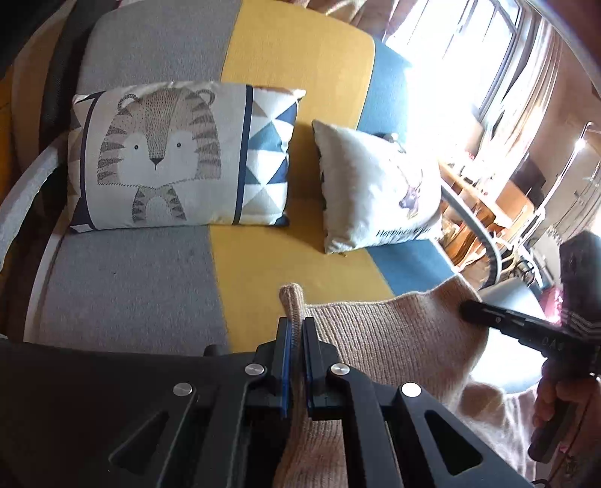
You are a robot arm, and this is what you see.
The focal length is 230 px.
Q: How far off is the beige ribbed knit sweater at column 391, row 334 from whoever took this picture?
A: About 13.8 cm
Q: Measure the spot at column 138, row 312 to the beige ribbed knit sweater at column 391, row 334, straight line.
A: About 35.1 cm
Q: What's the range from the camera to the spot at column 353, row 280?
A: About 48.9 cm
Q: Is the spot at column 438, row 379 or is the spot at column 451, row 298 the farther one from the camera?
A: The spot at column 451, row 298
Q: Range to the spot at column 216, row 330?
A: About 32.6 cm
Q: What distance separates the spot at column 138, row 312 from the camera?
A: About 29.8 cm
Q: Distance of the spot at column 329, row 244 from the lens?
A: About 51.4 cm
